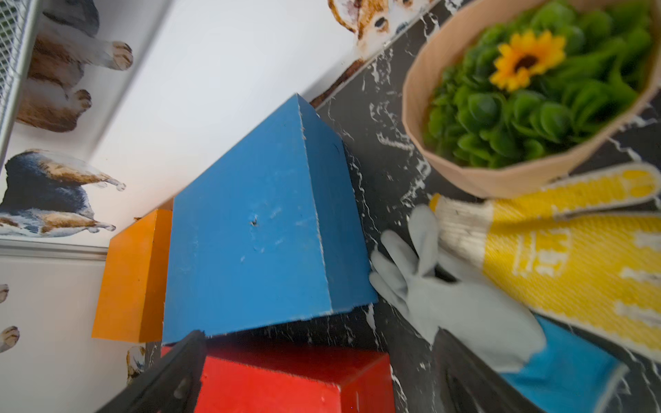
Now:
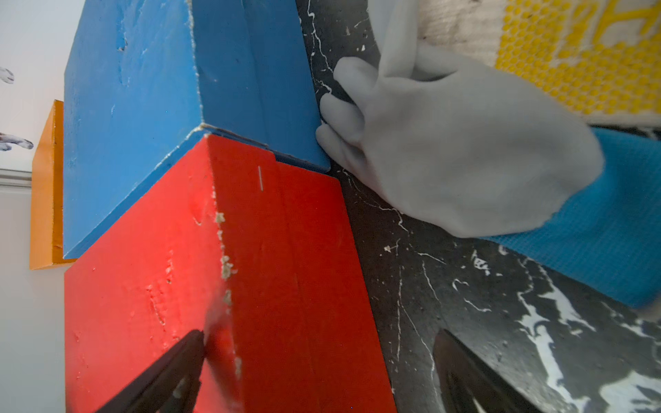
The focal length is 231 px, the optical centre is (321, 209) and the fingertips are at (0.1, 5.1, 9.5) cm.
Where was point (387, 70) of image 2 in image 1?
[423, 273]
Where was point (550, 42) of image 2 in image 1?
[511, 263]
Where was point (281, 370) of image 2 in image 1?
out of view
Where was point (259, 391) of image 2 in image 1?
out of view
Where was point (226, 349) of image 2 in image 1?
out of view
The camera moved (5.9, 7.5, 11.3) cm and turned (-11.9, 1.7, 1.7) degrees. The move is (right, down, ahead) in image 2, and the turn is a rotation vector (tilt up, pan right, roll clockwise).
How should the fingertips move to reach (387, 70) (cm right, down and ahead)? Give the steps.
Match in image 1: (423, 273)
Lens distortion: small, but non-square pixels can throw off triangulation
Depth ≈ 12.4 cm
Right of the camera ≈ 3.6 cm
Down from the camera ≈ -7.0 cm
Offset = (right, down, depth) - fingertips = (3.6, -7.0, 12.4) - (0.1, 5.1, 9.5) = (3.5, -12.1, 2.9) cm
Between the fingers? no
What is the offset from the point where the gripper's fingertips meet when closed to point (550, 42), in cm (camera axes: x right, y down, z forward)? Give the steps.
Match in image 1: (511, 263)
Lens distortion: small, but non-square pixels can throw off triangulation
Depth ≈ 11.6 cm
Right of the camera ≈ 11.5 cm
Down from the camera ≈ -7.8 cm
Offset = (right, down, depth) - fingertips = (11.5, -7.8, 11.6) - (0.1, 5.1, 9.5) = (11.4, -12.9, 2.1) cm
Between the fingers? no
